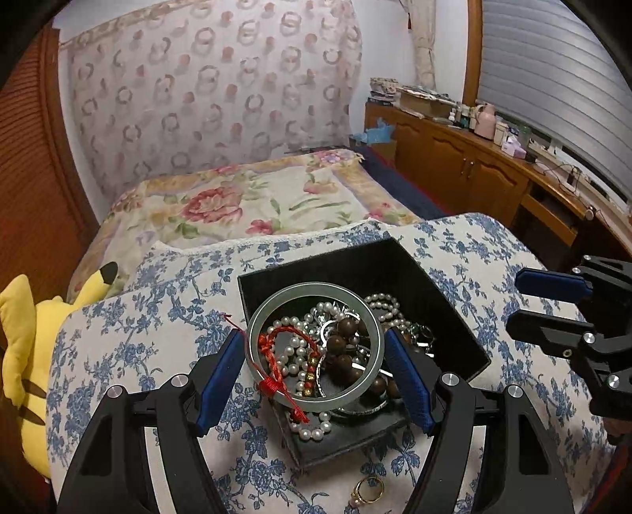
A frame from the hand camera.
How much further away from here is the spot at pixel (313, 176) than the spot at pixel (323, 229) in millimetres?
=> 291 mm
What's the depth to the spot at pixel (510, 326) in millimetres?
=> 95 mm
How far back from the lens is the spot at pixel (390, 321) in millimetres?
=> 195 mm
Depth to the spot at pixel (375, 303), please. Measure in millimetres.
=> 211 mm
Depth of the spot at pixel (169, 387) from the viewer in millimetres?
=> 65 mm
